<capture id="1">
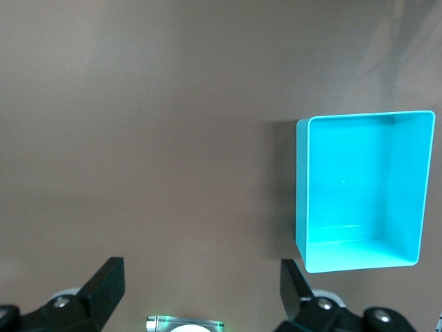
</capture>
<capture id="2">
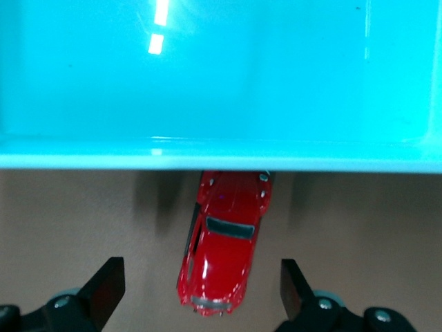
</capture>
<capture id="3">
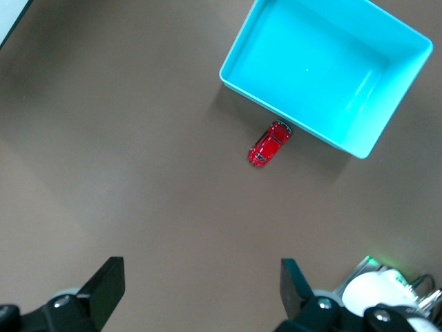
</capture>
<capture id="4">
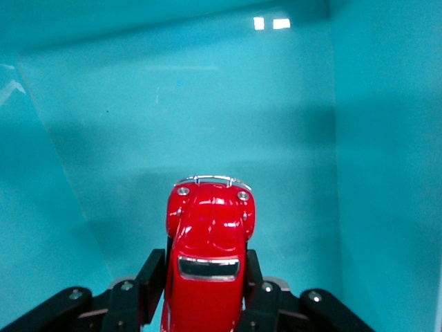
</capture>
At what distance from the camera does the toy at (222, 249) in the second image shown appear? 0.144 m.
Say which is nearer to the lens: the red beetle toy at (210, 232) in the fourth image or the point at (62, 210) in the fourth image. The red beetle toy at (210, 232) in the fourth image.
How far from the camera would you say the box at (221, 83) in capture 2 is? 0.171 m.
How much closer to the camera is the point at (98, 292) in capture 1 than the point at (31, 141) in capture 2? 0.046 m.
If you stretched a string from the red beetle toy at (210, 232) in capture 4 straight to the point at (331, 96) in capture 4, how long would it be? 0.122 m.
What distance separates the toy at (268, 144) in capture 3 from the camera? 0.539 m.
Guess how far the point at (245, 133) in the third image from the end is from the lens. 0.173 m.
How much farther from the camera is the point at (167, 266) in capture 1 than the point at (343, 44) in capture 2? 0.433 m.
